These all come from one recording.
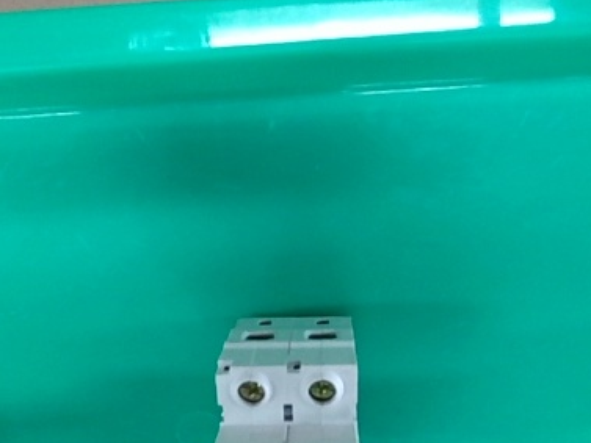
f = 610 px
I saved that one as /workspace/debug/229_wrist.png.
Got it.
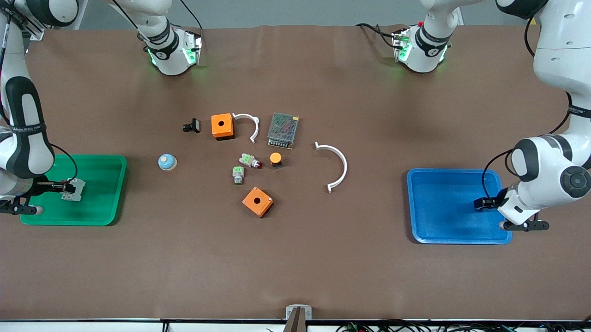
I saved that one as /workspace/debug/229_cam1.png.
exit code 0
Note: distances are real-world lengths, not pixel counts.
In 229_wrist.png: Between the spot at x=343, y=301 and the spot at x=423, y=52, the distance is eight centimetres.
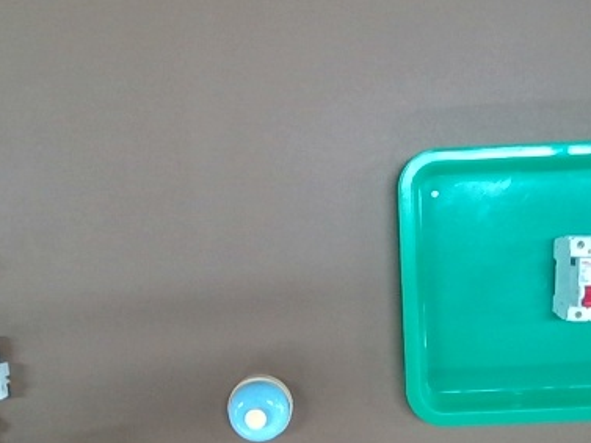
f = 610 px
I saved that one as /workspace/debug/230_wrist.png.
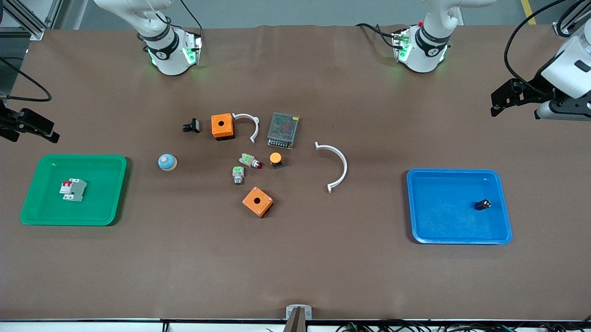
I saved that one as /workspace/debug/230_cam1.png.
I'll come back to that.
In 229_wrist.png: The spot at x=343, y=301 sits nineteen centimetres from the camera.
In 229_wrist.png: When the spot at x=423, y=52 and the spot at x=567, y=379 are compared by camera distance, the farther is the spot at x=567, y=379.
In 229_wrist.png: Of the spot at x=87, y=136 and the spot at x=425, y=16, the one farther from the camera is the spot at x=87, y=136.
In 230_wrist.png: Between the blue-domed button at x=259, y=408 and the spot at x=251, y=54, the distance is thirty-four centimetres.
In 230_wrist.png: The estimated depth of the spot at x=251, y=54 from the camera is sixty centimetres.
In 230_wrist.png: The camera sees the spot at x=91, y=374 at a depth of sixty-two centimetres.
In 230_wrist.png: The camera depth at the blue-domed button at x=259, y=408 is fifty-seven centimetres.
